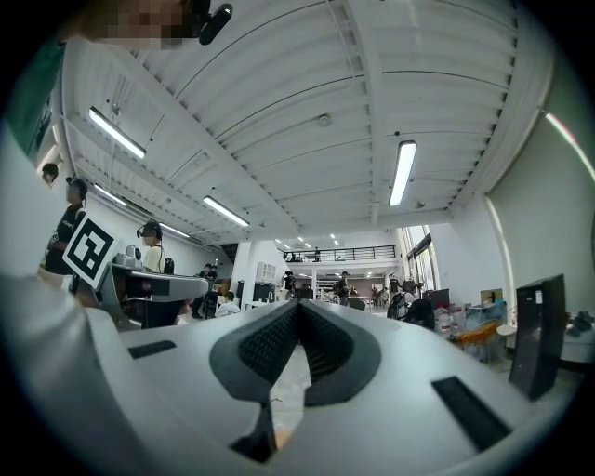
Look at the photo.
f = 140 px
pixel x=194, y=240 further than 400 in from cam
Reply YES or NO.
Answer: NO.
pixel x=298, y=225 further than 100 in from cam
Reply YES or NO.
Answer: YES.
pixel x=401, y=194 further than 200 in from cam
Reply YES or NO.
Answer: NO.
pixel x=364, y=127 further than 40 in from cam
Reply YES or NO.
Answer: YES.
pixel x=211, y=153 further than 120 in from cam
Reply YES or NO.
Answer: NO.
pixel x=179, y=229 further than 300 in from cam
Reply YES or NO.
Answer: NO.
